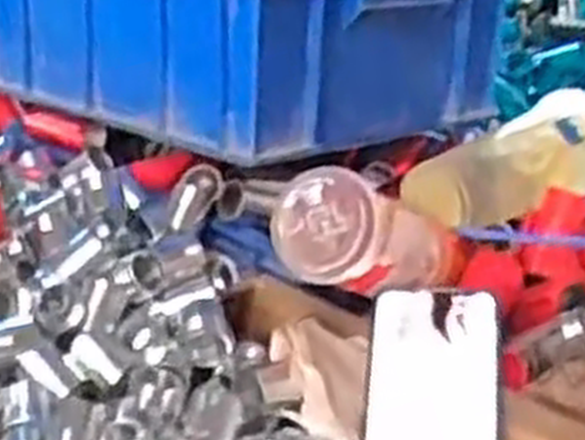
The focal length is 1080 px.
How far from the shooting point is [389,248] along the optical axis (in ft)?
2.130

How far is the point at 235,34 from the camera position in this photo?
0.714 metres

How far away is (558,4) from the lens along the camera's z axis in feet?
4.565

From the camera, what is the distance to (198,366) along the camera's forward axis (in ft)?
2.166

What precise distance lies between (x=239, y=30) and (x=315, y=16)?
0.056 metres

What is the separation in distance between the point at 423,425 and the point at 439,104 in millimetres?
317

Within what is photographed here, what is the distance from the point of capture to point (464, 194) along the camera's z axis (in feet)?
2.482

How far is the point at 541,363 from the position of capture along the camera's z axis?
68.0cm

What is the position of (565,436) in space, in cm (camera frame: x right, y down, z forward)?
(14.8, 11.7, 61.3)

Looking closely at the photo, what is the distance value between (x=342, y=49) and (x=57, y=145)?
0.843 feet

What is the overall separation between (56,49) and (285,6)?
0.245m

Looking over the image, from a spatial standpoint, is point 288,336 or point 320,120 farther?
point 320,120

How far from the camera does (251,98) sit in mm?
722

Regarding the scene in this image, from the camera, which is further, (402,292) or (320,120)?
(320,120)

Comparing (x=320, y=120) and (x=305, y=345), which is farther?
(x=320, y=120)

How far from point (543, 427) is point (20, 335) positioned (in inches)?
11.68

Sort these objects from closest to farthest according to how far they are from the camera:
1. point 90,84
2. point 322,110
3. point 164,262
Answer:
point 164,262 < point 322,110 < point 90,84

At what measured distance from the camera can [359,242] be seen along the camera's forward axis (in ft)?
2.057

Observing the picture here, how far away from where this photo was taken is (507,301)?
755 millimetres

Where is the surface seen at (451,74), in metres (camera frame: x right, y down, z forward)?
(0.125, -0.115, 0.860)

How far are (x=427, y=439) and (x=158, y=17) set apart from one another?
0.349 m

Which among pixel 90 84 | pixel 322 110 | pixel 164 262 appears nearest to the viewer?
pixel 164 262

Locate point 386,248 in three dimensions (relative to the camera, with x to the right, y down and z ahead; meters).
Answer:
(0.055, 0.016, 0.646)
